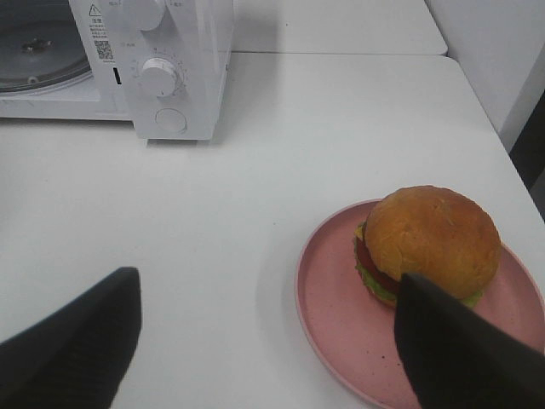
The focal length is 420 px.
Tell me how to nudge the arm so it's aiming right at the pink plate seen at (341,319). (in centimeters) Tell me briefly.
Move 6.1 centimeters right and 15.9 centimeters down to align with the pink plate seen at (341,319).
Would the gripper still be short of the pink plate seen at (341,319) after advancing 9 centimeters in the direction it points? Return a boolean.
true
